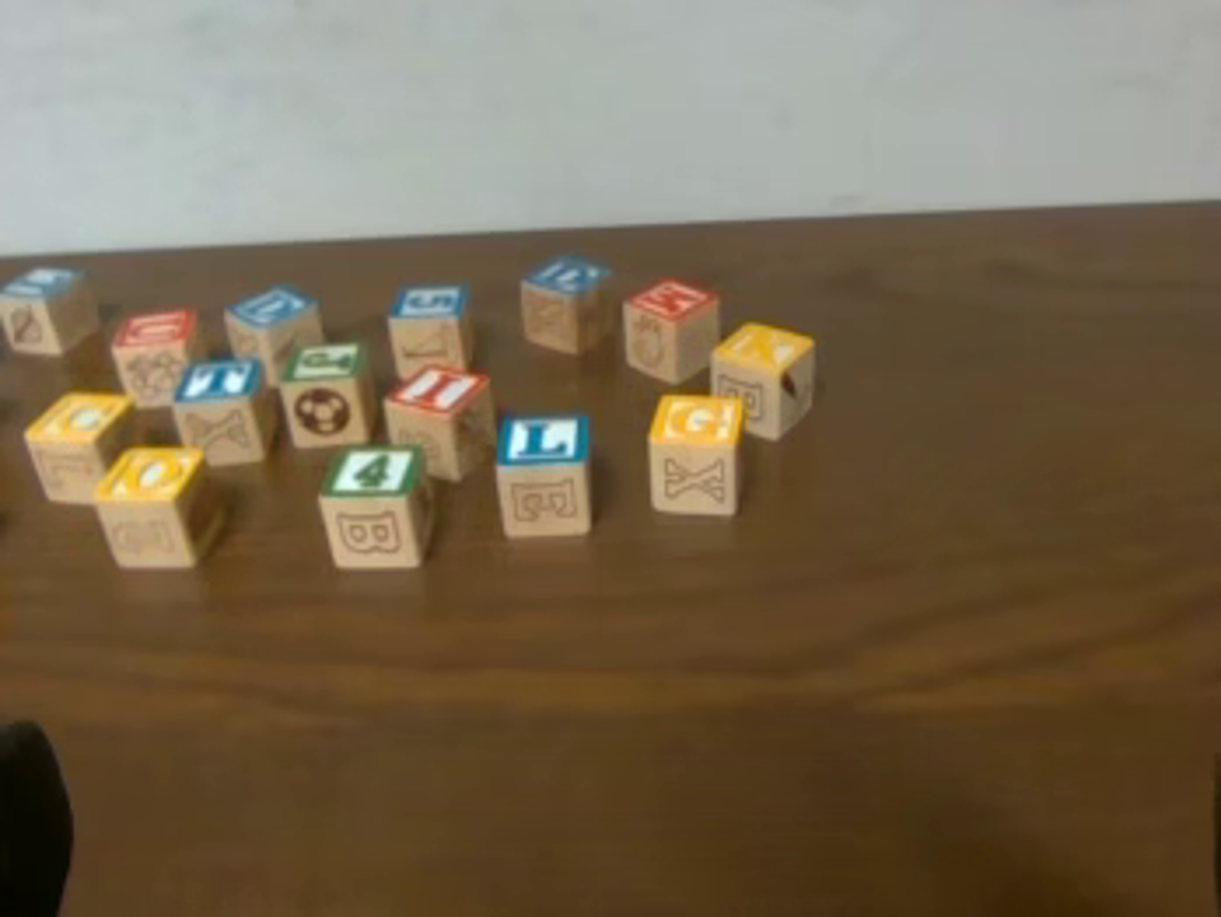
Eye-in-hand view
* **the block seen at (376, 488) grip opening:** 3.6 centimetres
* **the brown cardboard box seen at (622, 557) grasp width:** not in this picture
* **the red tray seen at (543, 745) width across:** not in frame
